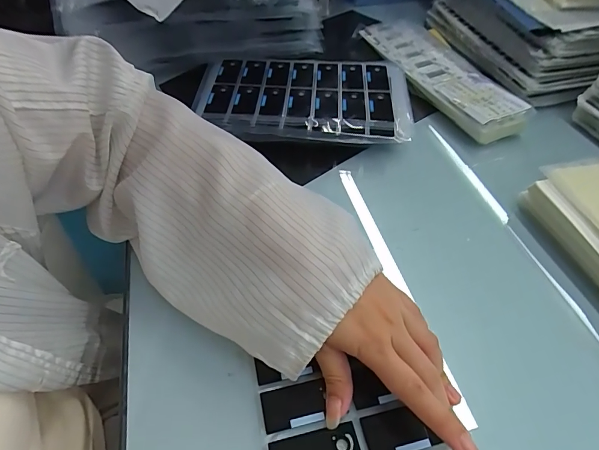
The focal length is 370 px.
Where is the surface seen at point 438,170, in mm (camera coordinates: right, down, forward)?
(171, -67, 463)

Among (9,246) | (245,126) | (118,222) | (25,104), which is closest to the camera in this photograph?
(25,104)

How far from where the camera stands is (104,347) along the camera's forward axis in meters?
0.359

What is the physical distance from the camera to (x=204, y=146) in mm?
274

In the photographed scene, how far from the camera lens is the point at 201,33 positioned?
49.3 cm

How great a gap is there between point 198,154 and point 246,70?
0.276m

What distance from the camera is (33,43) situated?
272 millimetres

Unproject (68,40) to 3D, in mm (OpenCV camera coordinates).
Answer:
(-174, -139, 282)

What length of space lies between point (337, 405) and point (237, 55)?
46.2 centimetres

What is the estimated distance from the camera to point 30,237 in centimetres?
28.8

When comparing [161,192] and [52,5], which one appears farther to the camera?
[52,5]

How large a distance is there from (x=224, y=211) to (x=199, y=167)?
0.039 m

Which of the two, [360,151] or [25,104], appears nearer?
[25,104]

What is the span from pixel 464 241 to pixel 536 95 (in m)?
0.213

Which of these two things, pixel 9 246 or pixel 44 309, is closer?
pixel 9 246

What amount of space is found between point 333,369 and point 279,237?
0.100m

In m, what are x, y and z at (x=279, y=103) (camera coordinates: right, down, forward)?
(-0.024, -0.142, 0.439)

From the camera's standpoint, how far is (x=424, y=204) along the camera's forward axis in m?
0.521

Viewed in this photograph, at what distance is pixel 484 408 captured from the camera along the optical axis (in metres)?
0.668

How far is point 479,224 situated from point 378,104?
22.9 centimetres

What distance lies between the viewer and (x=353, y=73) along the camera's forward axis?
487 millimetres

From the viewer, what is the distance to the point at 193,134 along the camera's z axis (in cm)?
27.8

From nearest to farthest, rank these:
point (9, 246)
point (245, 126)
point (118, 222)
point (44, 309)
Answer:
point (9, 246)
point (44, 309)
point (118, 222)
point (245, 126)
